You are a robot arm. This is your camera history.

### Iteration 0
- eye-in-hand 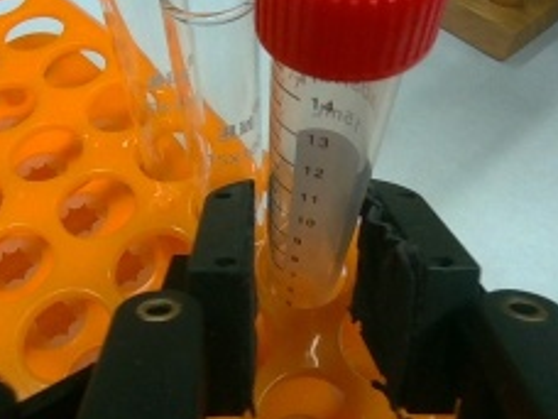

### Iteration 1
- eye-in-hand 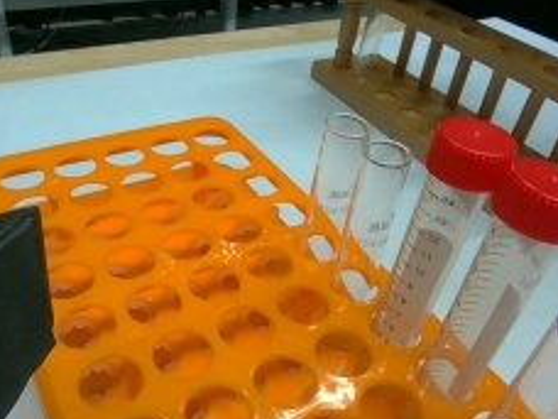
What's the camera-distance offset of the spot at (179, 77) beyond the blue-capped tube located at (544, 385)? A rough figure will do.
30cm
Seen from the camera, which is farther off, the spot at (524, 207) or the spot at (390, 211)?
the spot at (390, 211)
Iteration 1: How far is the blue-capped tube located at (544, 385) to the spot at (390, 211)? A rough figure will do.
7cm
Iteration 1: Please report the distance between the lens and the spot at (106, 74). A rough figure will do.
42cm
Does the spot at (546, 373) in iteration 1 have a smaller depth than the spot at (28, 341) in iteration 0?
no
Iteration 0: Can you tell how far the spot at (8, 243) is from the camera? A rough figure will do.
12cm
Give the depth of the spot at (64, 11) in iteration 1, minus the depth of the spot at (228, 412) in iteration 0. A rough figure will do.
195cm
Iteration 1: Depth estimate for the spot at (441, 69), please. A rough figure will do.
50cm
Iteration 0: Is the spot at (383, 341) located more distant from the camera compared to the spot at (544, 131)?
no
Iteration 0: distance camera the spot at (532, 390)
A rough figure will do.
6cm
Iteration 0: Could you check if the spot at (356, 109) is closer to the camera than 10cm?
yes
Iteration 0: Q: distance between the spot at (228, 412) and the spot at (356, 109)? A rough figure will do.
5cm
